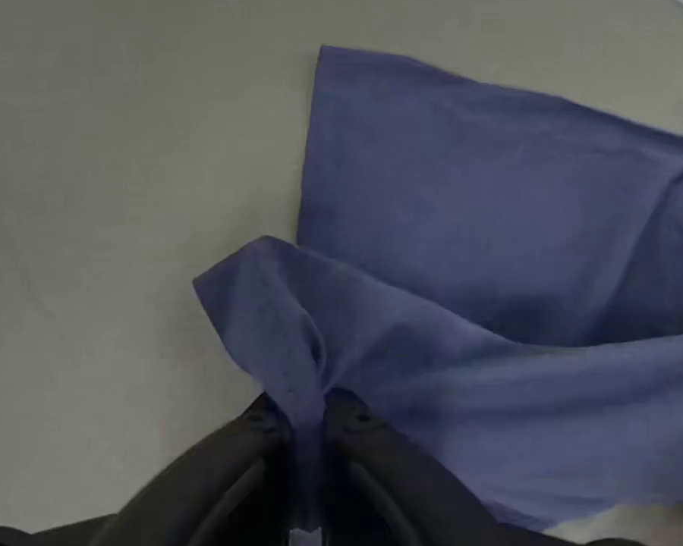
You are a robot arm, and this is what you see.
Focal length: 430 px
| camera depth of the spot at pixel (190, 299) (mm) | 196 |
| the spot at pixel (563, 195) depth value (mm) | 270 |
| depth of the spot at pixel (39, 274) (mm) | 183 |
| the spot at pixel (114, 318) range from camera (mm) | 184 |
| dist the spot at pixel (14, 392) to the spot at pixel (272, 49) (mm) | 270 |
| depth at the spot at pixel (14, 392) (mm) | 159 |
